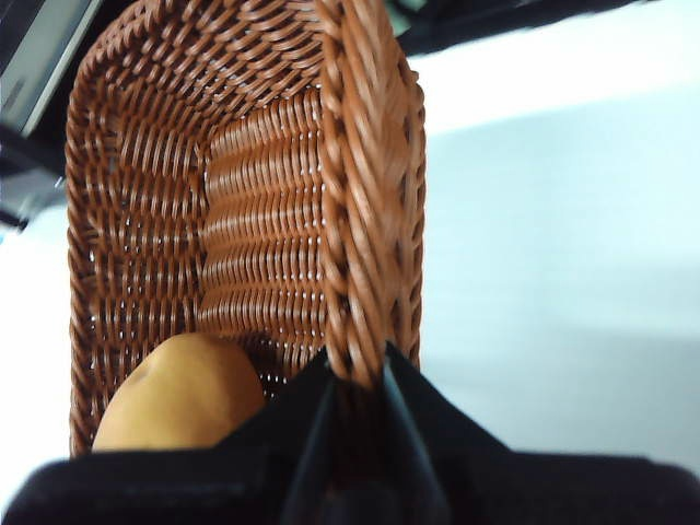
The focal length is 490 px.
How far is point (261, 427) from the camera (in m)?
0.086
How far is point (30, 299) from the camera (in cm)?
69.4
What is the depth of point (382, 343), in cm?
11.6
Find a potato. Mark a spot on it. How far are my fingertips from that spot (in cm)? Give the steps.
Where the fingertips would meet: at (362, 379), depth ≈ 12.3 cm
Potato: at (181, 394), depth ≈ 17.9 cm
Ahead = object depth - fingertip depth = 17.9 - 12.3 = 5.6 cm
Right of the fingertips ≈ -6.5 cm
Down from the fingertips ≈ 1.9 cm
Straight-line distance = √(ahead² + right² + down²) = √(5.6² + (-6.5)² + 1.9²) = 8.8 cm
